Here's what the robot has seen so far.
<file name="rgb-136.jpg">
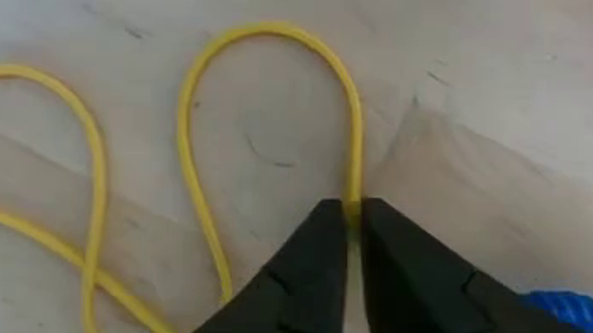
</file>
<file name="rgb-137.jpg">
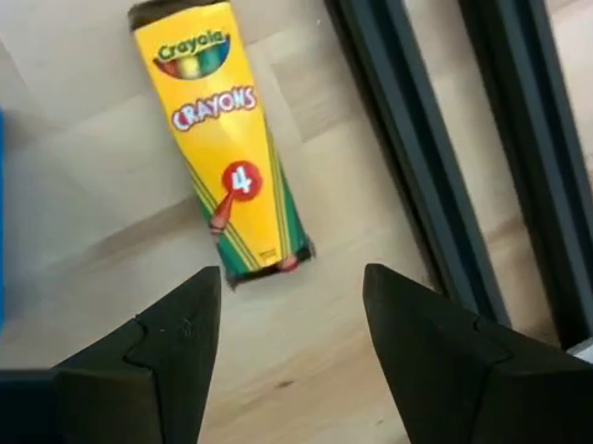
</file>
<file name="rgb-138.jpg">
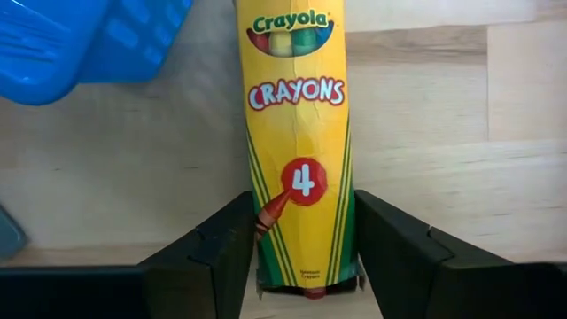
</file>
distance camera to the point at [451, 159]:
10.9cm
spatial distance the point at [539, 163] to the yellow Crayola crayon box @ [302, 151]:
9.5cm
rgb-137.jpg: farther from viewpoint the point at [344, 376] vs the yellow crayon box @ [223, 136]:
The point at [344, 376]
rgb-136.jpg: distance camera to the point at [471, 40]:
10.6cm
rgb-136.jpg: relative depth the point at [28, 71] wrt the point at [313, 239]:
2.3cm
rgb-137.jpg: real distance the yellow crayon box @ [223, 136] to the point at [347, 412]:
14.9cm
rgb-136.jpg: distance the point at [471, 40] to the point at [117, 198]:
7.7cm
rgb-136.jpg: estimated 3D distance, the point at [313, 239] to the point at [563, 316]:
5.2cm
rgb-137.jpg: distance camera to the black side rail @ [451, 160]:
17.0cm
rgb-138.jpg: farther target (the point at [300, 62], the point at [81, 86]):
The point at [81, 86]
